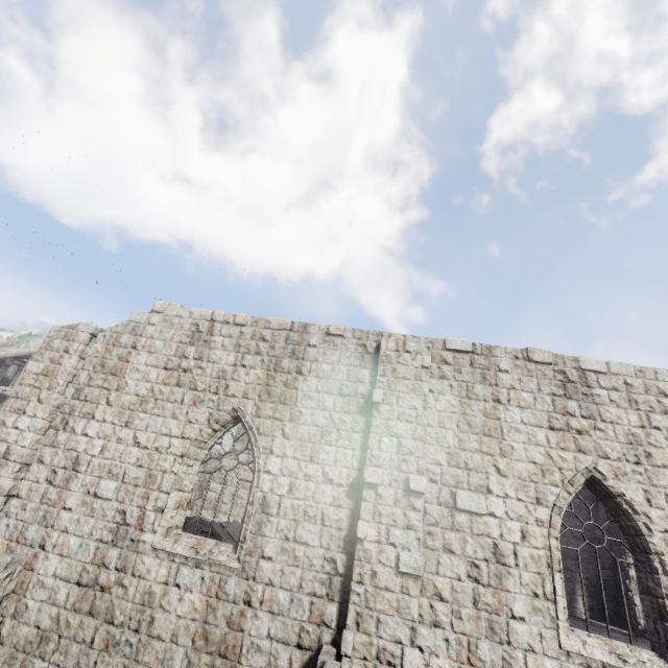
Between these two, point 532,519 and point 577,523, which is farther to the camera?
point 577,523

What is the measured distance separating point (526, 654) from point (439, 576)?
5.87ft

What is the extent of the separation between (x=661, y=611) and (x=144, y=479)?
10998 mm

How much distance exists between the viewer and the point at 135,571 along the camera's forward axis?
23.9 feet

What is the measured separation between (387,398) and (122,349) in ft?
25.3

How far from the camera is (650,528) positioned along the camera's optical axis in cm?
670

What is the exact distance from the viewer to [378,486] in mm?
7250

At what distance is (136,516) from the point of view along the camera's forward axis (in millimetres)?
7770

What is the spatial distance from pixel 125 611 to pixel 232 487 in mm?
10204

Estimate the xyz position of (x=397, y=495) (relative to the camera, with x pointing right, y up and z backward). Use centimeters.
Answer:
(135, -345, -714)

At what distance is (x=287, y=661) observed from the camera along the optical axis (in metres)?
6.33

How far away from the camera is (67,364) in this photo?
366 inches

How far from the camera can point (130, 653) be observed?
659cm

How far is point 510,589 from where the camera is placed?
6484 millimetres

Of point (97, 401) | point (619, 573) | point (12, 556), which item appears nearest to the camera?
point (619, 573)

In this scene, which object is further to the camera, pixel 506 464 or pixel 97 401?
pixel 97 401

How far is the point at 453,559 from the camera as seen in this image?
6.77 meters

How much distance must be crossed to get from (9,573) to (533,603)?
10822mm

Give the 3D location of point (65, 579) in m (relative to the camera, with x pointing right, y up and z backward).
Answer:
(-5.89, -5.38, -7.32)

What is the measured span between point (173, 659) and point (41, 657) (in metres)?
2.79

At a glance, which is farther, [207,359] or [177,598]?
[207,359]

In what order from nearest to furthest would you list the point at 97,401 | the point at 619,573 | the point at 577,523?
the point at 619,573
the point at 97,401
the point at 577,523

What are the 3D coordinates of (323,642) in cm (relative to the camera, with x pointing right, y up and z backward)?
(-21, -590, -639)
